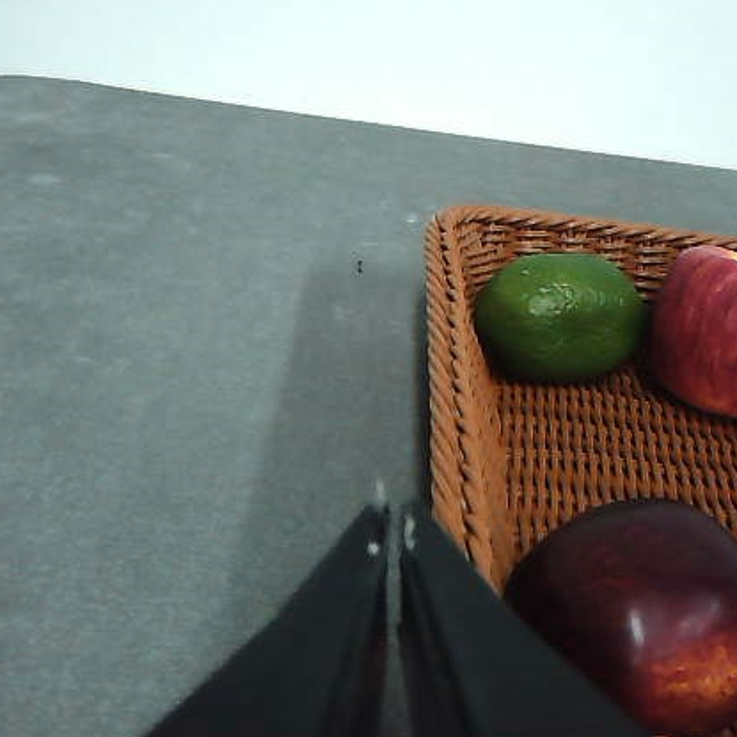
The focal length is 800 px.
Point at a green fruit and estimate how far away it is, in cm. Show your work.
Position in the image: (558, 316)
Edges: (560, 253), (560, 380)
Size in pixels = 380 - 253 = 127 px
Actual size ~ 5.7 cm
Depth = focal length * actual size / size in pixels = 800 * 5.7 / 127 = 35.9 cm
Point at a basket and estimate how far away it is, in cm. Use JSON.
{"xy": [523, 453], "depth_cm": 32.4}
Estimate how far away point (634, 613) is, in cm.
19.2
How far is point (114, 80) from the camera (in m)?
0.712
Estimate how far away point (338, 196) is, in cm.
56.9
